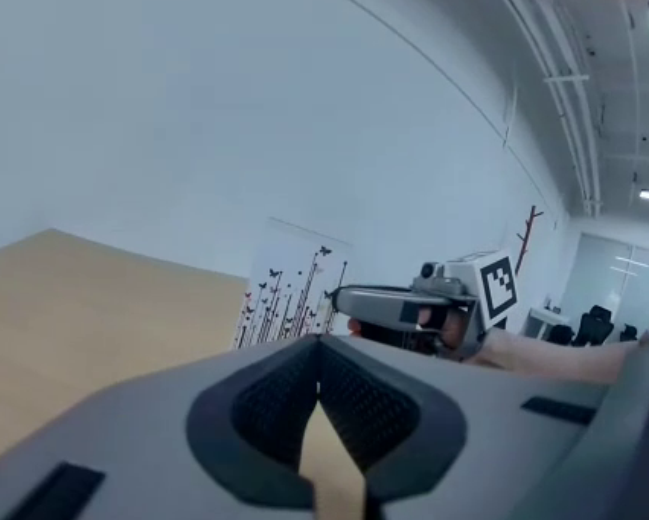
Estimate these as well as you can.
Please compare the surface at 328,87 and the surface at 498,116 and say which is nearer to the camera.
The surface at 328,87.
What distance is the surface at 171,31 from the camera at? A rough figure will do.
46 centimeters.
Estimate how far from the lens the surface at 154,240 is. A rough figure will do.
70 centimeters.
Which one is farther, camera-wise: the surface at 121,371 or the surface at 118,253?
The surface at 118,253.
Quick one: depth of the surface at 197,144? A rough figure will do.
66 centimeters.
